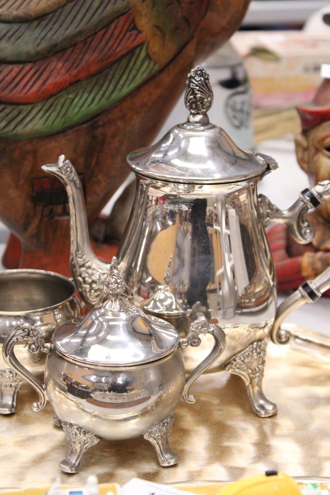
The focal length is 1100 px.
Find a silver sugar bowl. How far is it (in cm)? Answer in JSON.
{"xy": [113, 372], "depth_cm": 77.2}
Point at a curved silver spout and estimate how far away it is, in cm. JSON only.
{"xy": [80, 238], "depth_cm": 89.3}
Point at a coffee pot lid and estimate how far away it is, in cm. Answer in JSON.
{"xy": [197, 146], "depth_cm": 83.7}
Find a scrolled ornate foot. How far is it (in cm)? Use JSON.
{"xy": [253, 376], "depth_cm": 87.9}
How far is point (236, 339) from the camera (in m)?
0.856
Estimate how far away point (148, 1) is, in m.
0.980
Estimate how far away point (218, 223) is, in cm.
83.4
